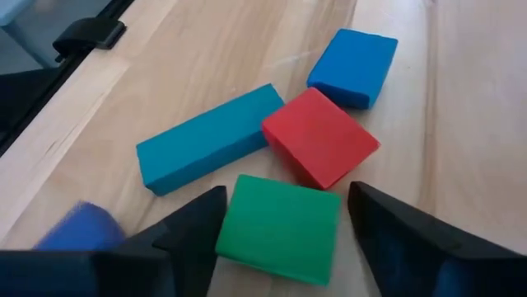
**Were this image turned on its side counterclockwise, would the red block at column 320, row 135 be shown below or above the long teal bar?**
Above.

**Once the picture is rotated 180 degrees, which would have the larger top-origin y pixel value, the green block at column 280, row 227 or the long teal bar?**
The long teal bar.

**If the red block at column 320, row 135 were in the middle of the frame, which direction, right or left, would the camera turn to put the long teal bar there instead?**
Left.

